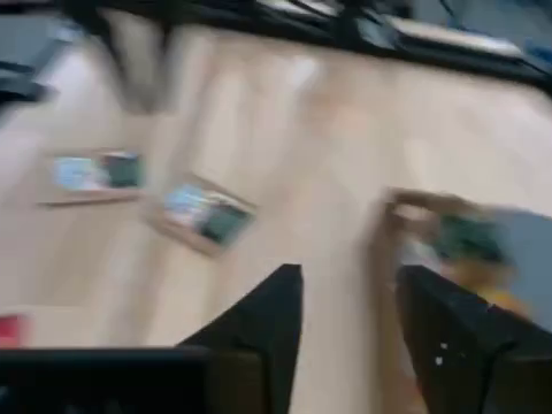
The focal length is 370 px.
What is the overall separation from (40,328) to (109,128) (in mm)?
209

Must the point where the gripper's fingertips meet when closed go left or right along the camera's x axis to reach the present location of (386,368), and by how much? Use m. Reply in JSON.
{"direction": "right", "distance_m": 0.053}

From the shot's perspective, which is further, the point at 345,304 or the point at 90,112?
the point at 90,112

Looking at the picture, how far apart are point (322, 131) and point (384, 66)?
214 millimetres

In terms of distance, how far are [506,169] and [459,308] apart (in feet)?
1.434

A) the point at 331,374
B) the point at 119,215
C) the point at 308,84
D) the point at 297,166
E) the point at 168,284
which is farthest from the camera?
the point at 308,84

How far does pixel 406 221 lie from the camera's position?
289 millimetres

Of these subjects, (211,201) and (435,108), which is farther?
(435,108)

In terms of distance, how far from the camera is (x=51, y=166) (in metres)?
0.351

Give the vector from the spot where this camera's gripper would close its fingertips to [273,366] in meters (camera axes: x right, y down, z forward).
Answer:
(-0.022, 0.009, -0.041)

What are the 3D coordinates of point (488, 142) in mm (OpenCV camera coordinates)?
(277, -85, 463)

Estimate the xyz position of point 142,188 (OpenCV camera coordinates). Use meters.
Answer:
(-0.117, -0.017, 0.344)

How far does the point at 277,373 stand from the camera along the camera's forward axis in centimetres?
7.1

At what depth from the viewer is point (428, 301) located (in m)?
0.080

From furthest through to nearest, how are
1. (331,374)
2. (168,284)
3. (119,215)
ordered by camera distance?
1. (119,215)
2. (168,284)
3. (331,374)

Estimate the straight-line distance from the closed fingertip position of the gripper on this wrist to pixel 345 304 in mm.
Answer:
191

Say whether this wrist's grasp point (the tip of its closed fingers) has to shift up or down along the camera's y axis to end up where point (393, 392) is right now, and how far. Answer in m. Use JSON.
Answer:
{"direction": "down", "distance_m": 0.099}

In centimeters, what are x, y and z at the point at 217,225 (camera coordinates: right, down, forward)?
(-4.8, 1.6, 32.6)

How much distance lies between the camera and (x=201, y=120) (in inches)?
16.49

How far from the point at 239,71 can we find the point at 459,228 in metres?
0.350

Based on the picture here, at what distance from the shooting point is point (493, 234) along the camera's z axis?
25.3cm

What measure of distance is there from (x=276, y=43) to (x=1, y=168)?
38.2cm

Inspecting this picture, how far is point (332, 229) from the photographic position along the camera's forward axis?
0.337 metres

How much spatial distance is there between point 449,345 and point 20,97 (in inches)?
18.17

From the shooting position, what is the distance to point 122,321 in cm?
26.3

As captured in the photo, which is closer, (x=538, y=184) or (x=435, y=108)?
(x=538, y=184)

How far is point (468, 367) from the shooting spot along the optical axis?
0.209 feet
